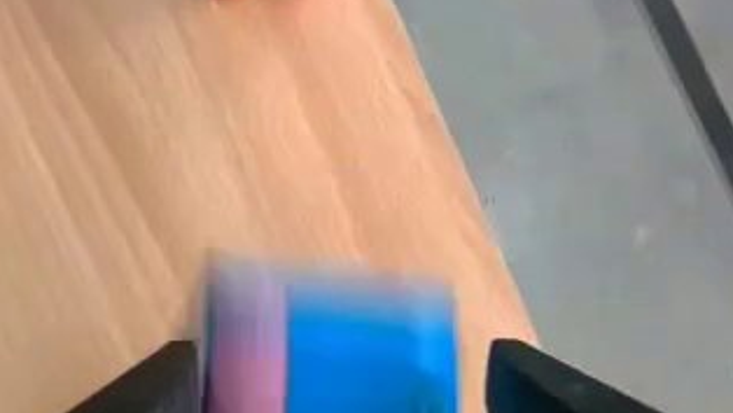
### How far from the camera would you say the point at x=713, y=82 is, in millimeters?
~1613 mm.

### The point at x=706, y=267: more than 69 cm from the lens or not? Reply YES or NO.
YES.

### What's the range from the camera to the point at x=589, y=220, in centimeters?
~143.5 cm.

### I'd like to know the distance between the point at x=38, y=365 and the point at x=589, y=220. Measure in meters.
~1.325 m.

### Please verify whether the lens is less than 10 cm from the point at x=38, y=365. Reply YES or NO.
NO.

